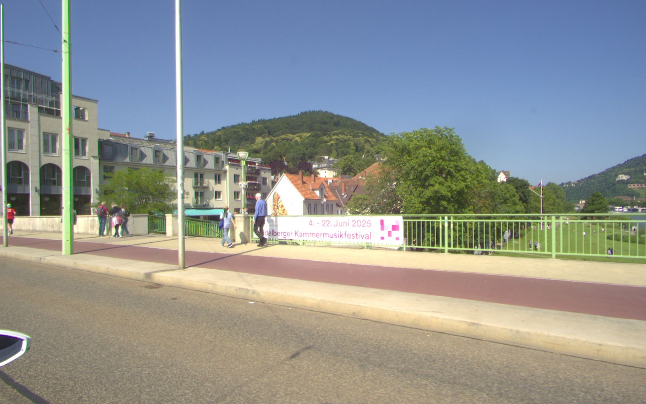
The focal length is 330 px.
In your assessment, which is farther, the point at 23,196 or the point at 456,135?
the point at 23,196

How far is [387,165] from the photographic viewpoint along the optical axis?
3455 cm

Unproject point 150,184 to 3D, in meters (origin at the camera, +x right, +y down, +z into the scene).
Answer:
(-19.58, -2.53, 37.46)

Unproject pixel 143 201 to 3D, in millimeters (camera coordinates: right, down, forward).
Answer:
(-20371, -727, 37332)

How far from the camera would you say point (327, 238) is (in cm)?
1116

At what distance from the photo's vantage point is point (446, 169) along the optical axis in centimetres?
2825

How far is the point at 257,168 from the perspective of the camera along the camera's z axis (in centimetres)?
6024

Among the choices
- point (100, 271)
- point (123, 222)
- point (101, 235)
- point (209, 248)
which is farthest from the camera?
point (101, 235)

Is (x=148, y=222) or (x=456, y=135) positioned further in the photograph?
(x=456, y=135)

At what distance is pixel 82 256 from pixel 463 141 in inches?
1182

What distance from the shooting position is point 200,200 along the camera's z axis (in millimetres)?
52096

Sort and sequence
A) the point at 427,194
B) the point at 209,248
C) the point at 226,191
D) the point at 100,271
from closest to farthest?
the point at 100,271
the point at 209,248
the point at 427,194
the point at 226,191

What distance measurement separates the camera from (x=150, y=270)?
766 centimetres

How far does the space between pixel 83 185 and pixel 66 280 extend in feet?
130

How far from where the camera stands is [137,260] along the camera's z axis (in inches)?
368

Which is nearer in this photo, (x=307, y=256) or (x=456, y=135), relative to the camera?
(x=307, y=256)

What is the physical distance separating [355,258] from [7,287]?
772cm

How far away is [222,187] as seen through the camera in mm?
54839

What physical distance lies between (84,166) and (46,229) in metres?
20.2

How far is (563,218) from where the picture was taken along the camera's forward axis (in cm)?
770

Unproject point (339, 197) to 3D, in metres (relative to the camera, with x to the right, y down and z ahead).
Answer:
(3.24, -2.08, 67.21)

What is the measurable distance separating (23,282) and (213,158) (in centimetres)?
4861

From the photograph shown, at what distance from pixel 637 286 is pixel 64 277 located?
11.6 metres
